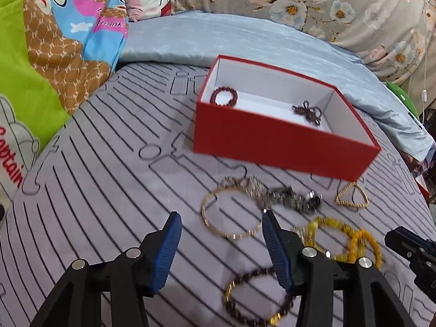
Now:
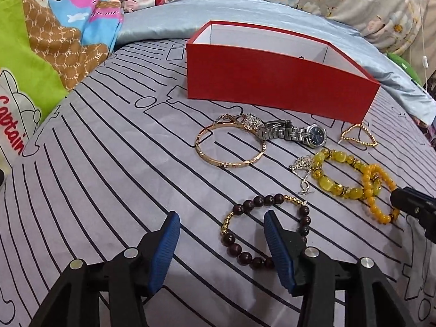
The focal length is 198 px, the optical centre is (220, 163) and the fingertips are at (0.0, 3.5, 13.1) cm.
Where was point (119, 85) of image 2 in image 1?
[122, 123]
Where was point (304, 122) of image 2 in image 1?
[303, 184]
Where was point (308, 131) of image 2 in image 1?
[306, 200]
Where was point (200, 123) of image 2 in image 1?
[205, 186]
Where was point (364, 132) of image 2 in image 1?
[358, 191]
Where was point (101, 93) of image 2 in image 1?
[102, 130]
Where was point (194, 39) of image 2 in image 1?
[205, 89]
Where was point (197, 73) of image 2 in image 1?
[206, 130]
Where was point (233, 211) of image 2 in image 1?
[234, 281]
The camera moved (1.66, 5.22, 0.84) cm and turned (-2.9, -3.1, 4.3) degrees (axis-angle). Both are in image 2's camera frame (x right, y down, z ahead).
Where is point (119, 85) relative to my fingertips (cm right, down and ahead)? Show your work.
Same point in image 1: (122, 123)
Lens distortion: too large to triangulate
Depth by eye ≈ 23.4 cm
Right of the camera ≈ -14.0 cm
Down from the camera ≈ -10.9 cm
From the fingertips = (right, down, depth) - fingertips = (-14.0, -10.9, 23.4) - (0.0, 3.5, 13.1) = (-14.0, -14.4, 10.3) cm
Would the fingertips close on that exact spot? no
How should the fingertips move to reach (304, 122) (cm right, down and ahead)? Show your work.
Same point in image 1: (303, 184)
Lens distortion: too large to triangulate
Depth by eye ≈ 20.3 cm
Right of the camera ≈ 9.4 cm
Down from the camera ≈ -4.6 cm
From the fingertips = (right, down, depth) - fingertips = (9.4, -4.6, 20.3) - (0.0, 3.5, 13.1) = (9.4, -8.1, 7.2) cm
Would the fingertips close on that exact spot? no
